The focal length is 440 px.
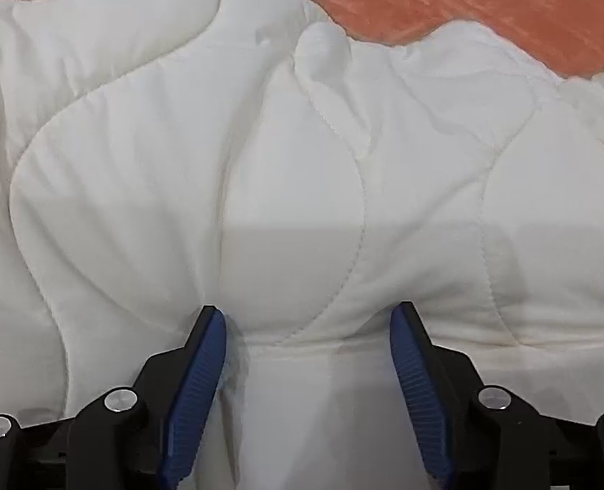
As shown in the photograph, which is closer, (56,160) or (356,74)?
(56,160)

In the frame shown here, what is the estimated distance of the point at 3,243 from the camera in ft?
0.339

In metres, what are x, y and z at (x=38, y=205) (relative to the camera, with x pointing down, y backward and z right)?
(-0.010, -0.109, -0.075)

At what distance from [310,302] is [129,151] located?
0.217 feet

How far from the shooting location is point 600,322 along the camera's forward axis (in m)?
0.122

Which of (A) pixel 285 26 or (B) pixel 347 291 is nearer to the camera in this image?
(B) pixel 347 291

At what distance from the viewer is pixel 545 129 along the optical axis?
5.39 inches

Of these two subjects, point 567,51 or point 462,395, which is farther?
point 567,51

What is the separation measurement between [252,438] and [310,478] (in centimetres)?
1.8

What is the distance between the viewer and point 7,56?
0.398 ft

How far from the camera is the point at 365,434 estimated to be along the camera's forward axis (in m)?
0.107

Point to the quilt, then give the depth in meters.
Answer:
(304, 166), 0.124 meters

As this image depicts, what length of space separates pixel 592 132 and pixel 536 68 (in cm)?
4.0

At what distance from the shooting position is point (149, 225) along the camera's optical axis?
0.114 metres

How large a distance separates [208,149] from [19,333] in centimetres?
7.6

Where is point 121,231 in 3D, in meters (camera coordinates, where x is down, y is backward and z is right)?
(-0.003, -0.112, -0.049)

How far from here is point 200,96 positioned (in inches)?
4.93

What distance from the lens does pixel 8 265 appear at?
103 millimetres
